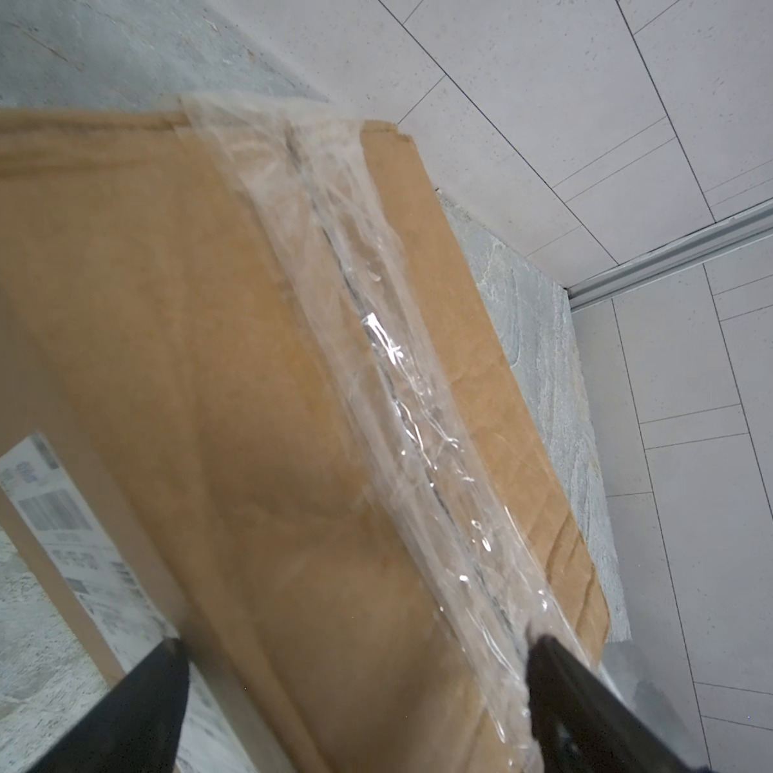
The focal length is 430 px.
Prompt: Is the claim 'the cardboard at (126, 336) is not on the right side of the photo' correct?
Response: Yes.

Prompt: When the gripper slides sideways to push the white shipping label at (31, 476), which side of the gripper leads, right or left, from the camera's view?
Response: Left.

